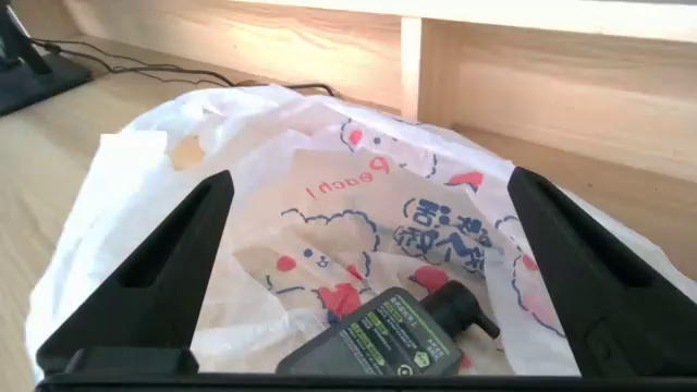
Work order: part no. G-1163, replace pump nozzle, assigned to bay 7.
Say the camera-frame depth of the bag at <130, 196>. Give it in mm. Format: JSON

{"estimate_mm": 162}

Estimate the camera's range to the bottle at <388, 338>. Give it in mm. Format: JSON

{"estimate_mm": 219}

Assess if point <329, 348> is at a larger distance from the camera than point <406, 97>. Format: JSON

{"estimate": false}

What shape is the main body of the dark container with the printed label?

It looks like a flat rectangle with rounded corners.

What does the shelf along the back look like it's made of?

Light-coloured wood

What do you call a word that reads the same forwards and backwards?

A palindrome

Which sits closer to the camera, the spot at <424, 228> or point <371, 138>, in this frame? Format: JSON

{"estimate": "point <371, 138>"}

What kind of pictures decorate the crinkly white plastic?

Cartoon drawings in blue and pink

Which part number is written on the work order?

The part number is G-1163.

